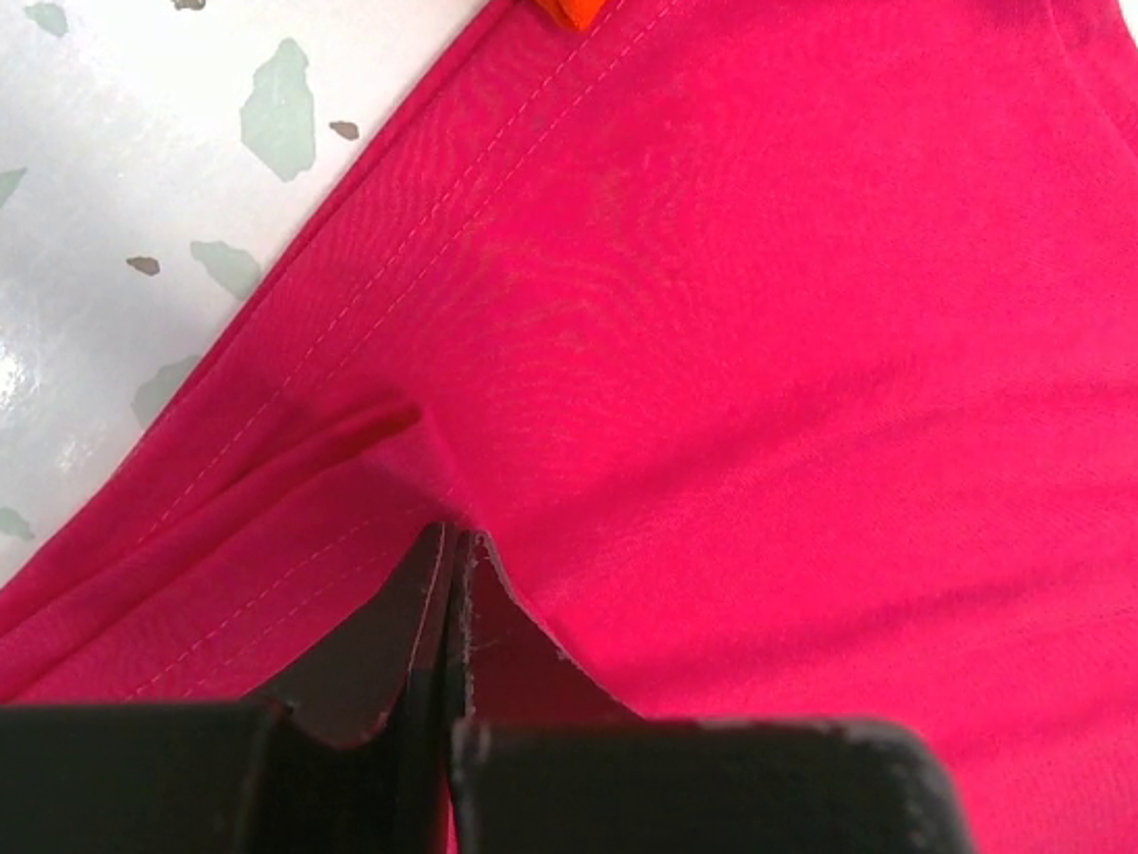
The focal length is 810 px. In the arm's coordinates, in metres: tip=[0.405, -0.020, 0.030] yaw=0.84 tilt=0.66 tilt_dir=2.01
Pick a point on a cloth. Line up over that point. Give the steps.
Cloth: pixel (756, 281)
Going straight down, the gripper lands at: (437, 516)
Offset right in the image ≈ 0.072 m
Offset up in the image ≈ 0.046 m
Image right, in the arm's axes = (cos(yaw), sin(yaw)) = (cos(0.84), sin(0.84)) = (0.667, 0.745)
Image up, in the arm's axes = (-sin(yaw), cos(yaw)) = (-0.745, 0.667)
Move = offset right × image right + offset up × image up = 0.072 × (0.667, 0.745) + 0.046 × (-0.745, 0.667) = (0.014, 0.084) m
New position = tip + move = (0.405, -0.020) + (0.014, 0.084) = (0.419, 0.064) m
Length of the move = √(0.014² + 0.084²) = 0.085 m
Already lined up (within 0.02 m)? 0.085 ≥ 0.02, so no
